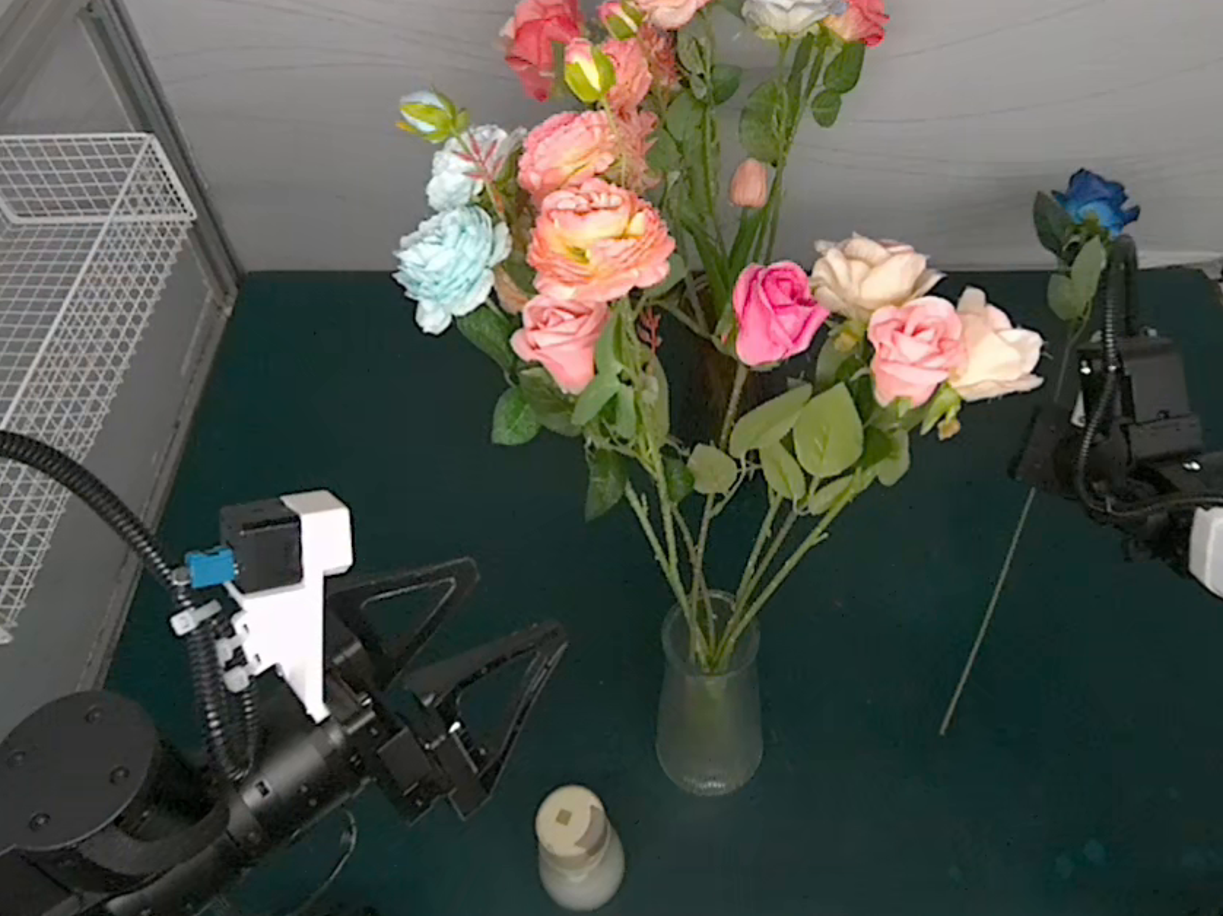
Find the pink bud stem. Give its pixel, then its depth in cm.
(749, 187), 90.3 cm
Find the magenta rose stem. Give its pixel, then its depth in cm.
(780, 311), 58.3 cm
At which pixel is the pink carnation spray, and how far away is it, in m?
(642, 60), 0.802 m
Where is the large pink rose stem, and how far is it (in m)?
(543, 24), 0.832 m
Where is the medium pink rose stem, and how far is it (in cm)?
(577, 391), 59.7 cm
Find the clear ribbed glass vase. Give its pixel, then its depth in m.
(708, 730), 0.825 m
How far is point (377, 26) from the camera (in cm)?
104.4
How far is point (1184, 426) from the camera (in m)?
0.698
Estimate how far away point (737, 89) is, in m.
0.843
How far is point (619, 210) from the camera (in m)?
0.567
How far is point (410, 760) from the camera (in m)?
0.480
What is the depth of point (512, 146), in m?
0.641
